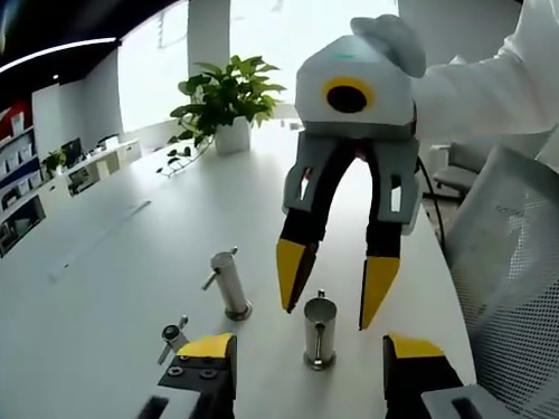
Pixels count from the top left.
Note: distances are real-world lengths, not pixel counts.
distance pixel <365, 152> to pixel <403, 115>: 45 mm
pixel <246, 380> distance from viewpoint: 145 mm
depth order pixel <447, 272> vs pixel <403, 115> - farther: Pixel <447, 272>
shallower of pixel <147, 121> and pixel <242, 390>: Pixel <242, 390>
